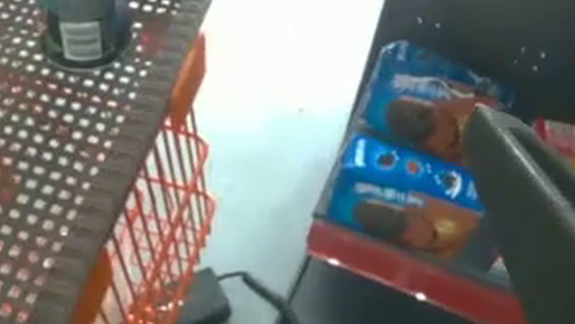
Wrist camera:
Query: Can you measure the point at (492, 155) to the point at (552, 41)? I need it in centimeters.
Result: 61.4cm
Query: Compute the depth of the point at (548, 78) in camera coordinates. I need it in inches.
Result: 28.1in
